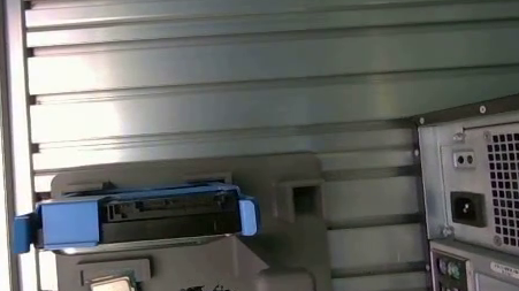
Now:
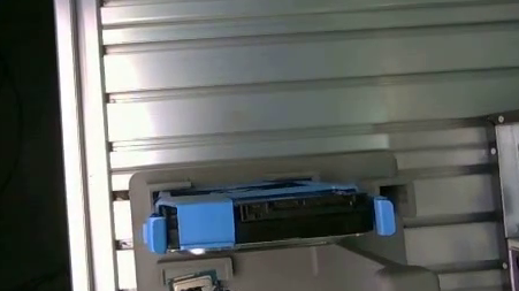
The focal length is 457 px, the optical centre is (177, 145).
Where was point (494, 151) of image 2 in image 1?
[417, 152]
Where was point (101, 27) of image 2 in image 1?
[26, 29]
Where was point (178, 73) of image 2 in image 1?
[105, 74]
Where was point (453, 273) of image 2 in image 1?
[379, 275]
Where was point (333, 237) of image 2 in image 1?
[204, 237]
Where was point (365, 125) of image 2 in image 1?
[289, 127]
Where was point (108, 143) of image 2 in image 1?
[32, 145]
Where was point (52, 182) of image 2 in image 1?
hidden
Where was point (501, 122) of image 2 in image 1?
[422, 123]
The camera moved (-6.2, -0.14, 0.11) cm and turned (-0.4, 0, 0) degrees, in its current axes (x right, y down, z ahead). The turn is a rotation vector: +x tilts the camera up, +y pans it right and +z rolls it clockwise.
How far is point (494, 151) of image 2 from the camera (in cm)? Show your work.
Match in image 1: (417, 152)
Lens distortion: small
Without the rotation = (417, 152) rotated by (0.4, 0, 0) degrees = (417, 149)
Parallax in x = 417 - 494 = -77 px
Pixels from centre = 417 - 177 = 240 px
Depth = (focal length * move right - pixels from centre * move ahead) / parallax = (457 * (-6.2) - 240 * 0.11) / (-77) = (-2833.4 - 26.4) / (-77) = -2859.8 / (-77) = 37.1 cm
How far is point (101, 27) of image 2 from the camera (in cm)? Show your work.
Match in image 1: (26, 29)
Lens distortion: small
Without the rotation = (26, 29) rotated by (0.4, 0, 0) degrees = (26, 26)
Parallax in x = 26 - 101 = -75 px
Pixels from centre = 26 - 177 = -151 px
Depth = (focal length * move right - pixels from centre * move ahead) / parallax = (457 * (-6.2) - (-151) * 0.11) / (-75) = (-2833.4 - (-16.61)) / (-75) = -2816.79 / (-75) = 37.6 cm
